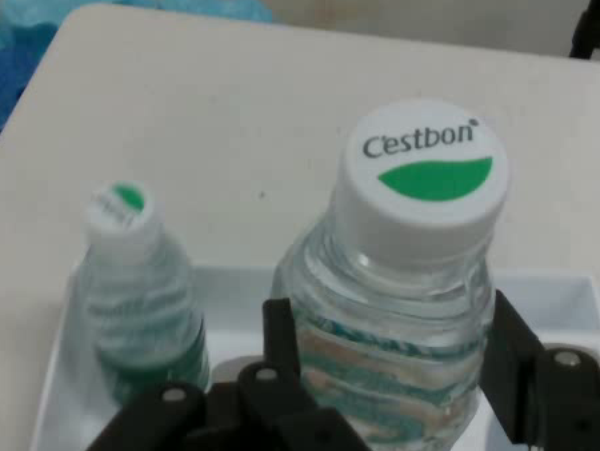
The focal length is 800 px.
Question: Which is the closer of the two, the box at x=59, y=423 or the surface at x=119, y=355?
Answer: the surface at x=119, y=355

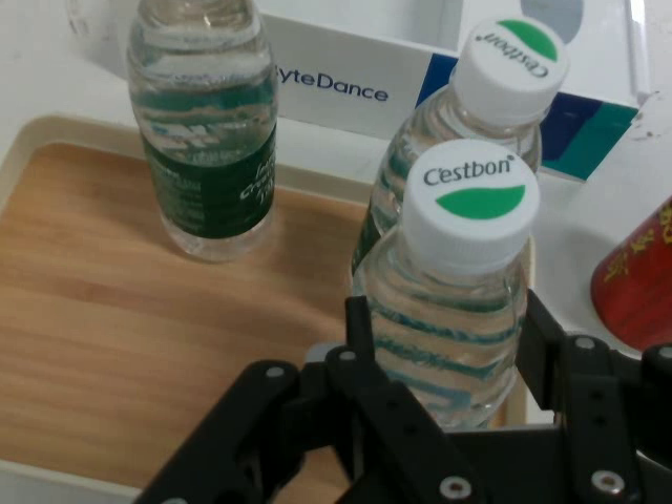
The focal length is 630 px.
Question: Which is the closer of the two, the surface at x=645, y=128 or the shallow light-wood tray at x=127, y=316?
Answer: the shallow light-wood tray at x=127, y=316

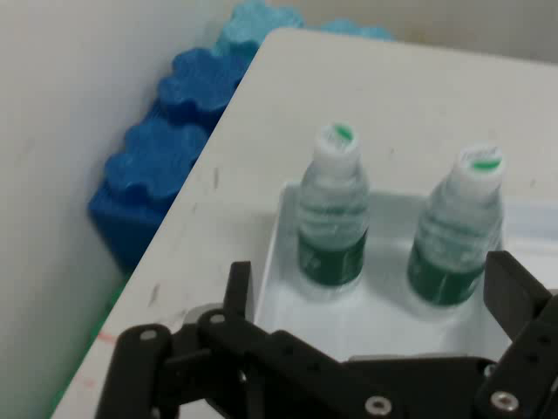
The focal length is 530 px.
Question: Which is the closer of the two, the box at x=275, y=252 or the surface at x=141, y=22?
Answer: the box at x=275, y=252

